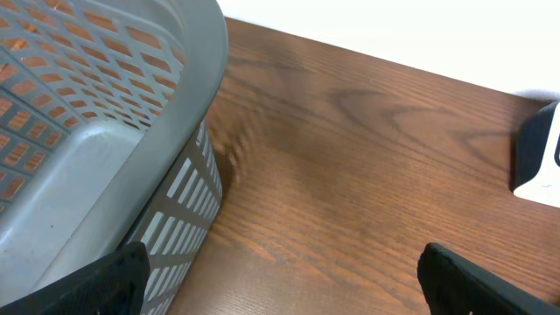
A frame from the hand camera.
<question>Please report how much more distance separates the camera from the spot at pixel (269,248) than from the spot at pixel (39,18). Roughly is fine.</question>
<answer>Something like 4 inches.</answer>
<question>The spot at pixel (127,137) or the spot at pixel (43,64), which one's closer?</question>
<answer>I'd say the spot at pixel (43,64).</answer>
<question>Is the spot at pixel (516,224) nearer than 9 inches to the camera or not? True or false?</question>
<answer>false</answer>
